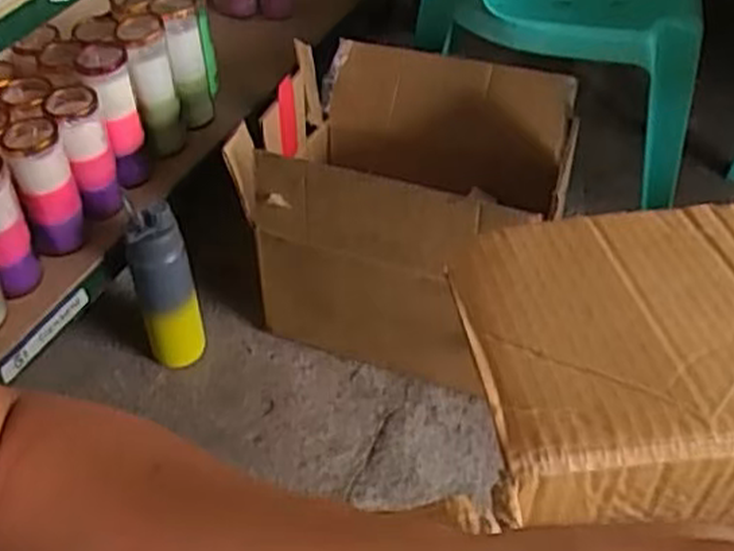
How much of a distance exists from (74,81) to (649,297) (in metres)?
0.919

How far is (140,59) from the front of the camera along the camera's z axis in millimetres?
1176

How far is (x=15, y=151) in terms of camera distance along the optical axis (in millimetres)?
1024

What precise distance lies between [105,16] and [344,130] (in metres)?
0.420

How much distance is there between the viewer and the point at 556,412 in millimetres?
361

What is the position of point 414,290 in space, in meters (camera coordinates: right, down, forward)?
(0.059, 0.013, 1.121)

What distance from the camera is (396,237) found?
3.482ft

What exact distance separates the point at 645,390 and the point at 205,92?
1080mm

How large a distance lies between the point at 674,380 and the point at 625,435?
3.7 cm

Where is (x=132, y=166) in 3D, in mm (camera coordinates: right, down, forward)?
(-348, -164, 1213)

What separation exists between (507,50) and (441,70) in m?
0.102

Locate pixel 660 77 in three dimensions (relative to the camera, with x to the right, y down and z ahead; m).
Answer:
(0.396, -0.273, 1.137)

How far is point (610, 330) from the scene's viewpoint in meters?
0.401

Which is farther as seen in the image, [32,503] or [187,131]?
[187,131]

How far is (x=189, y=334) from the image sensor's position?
1193mm

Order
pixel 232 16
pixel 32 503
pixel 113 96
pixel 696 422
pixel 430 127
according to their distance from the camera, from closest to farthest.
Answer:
pixel 32 503
pixel 696 422
pixel 113 96
pixel 430 127
pixel 232 16

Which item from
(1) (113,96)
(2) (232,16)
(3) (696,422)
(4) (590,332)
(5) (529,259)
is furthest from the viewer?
(2) (232,16)

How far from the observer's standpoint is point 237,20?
1.602 metres

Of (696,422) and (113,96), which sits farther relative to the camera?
(113,96)

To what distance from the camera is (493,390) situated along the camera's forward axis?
37.1cm

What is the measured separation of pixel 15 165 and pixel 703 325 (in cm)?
88.0

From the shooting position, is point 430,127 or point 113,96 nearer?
point 113,96

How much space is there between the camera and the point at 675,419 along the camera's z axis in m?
0.353
